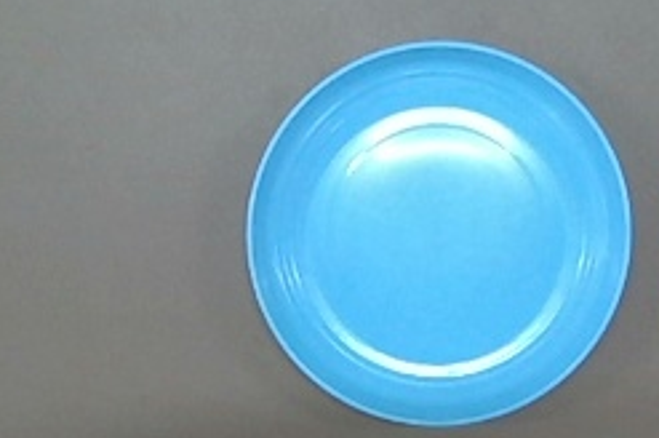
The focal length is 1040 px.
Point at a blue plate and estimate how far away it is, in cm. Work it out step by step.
Location: (436, 231)
Endpoints: (249, 233), (630, 233)
Span in the image = 630 - 249 = 381 px
Actual span ≈ 19.6 cm
Distance from the camera = focal length · actual span / span in the image = 1040 · 19.6 / 381 = 53.5 cm
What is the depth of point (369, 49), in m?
0.545
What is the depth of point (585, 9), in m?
0.541
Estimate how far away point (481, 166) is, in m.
0.546
